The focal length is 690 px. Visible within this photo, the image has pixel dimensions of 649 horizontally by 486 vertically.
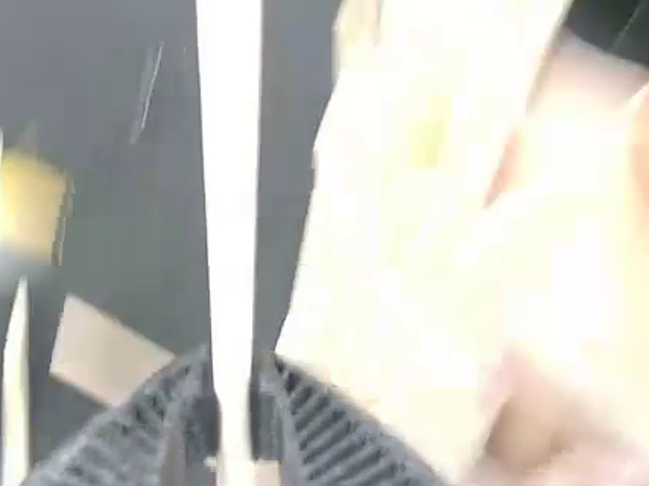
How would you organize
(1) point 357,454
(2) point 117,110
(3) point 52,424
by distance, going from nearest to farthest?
1. (1) point 357,454
2. (3) point 52,424
3. (2) point 117,110

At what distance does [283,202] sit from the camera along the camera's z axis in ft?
1.202

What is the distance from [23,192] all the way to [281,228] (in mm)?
133

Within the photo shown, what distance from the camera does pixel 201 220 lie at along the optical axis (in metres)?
0.352

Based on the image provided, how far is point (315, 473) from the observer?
9.7 cm

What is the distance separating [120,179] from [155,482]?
0.284 meters

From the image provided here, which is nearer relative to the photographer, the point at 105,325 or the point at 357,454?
the point at 357,454

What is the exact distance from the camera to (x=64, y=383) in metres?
0.296

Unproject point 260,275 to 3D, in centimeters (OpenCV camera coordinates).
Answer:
(-3.2, 1.6, 34.2)

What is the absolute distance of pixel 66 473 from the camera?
0.300ft

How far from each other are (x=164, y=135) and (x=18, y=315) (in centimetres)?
12.5

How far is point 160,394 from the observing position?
4.33 inches

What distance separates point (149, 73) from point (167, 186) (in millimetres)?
81

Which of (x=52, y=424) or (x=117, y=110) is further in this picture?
(x=117, y=110)

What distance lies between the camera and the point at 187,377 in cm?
11.6

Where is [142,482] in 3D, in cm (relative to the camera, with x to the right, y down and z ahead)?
(-2.5, 3.2, 9.1)

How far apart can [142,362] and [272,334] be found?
62 mm

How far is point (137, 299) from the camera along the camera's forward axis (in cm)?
32.3

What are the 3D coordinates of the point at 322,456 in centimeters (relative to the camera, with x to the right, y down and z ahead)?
(0.0, 3.1, 9.9)

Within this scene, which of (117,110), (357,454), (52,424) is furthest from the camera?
(117,110)

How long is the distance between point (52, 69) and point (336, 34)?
0.178 m

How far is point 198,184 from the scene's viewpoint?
0.362 metres

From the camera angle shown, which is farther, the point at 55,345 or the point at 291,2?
the point at 291,2
